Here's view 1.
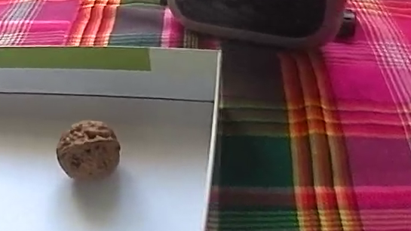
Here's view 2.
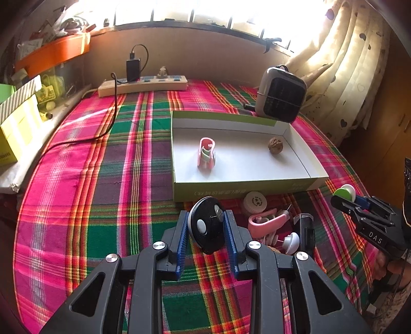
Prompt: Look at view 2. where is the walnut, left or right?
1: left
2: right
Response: 2

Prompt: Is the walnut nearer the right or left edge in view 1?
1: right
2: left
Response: 2

